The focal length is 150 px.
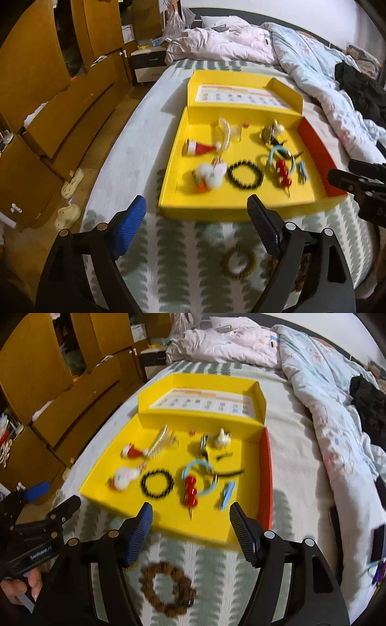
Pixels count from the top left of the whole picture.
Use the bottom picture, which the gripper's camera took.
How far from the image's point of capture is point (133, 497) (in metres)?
0.275

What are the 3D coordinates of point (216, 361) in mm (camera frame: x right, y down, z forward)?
(142, -591, 673)

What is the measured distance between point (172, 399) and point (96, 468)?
11.65 inches

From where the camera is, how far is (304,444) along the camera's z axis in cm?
31.9

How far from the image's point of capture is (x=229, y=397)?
427 millimetres

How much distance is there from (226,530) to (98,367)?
3.964 ft

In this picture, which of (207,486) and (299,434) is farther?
(299,434)

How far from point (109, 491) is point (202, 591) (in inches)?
10.52

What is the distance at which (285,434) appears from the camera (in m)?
0.345

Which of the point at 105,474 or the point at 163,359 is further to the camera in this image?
the point at 163,359

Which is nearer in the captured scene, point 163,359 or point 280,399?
point 280,399

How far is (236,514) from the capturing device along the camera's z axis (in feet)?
0.328

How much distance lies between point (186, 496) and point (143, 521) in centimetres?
15.5

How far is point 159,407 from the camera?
1.254ft

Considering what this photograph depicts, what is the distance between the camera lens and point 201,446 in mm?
295

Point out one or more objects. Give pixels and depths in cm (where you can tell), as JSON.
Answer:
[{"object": "red beaded pin", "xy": [191, 491], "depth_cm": 24.4}, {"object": "printed chart", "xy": [205, 403], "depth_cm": 38.3}, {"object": "light-blue ring", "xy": [200, 479]}, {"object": "plush white charm", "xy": [123, 479], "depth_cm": 26.0}, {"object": "small Santa hat", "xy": [132, 452], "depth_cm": 32.7}, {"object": "brown bead bracelet", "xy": [167, 588]}]

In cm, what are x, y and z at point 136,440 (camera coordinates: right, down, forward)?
(-14.8, -7.4, 38.5)

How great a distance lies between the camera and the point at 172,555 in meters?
0.215
